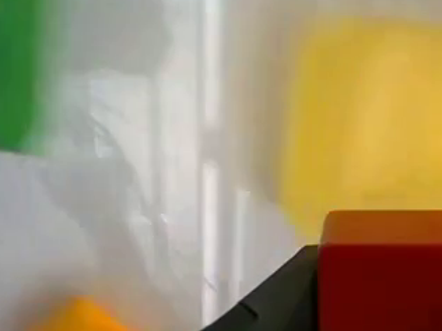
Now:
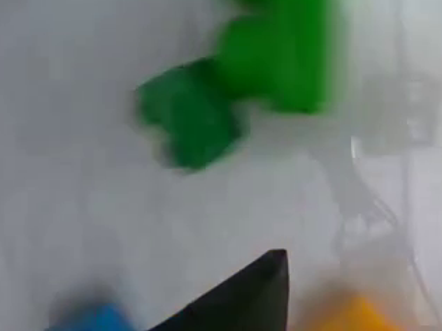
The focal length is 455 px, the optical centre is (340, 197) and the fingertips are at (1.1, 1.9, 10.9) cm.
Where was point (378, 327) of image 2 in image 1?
[102, 329]
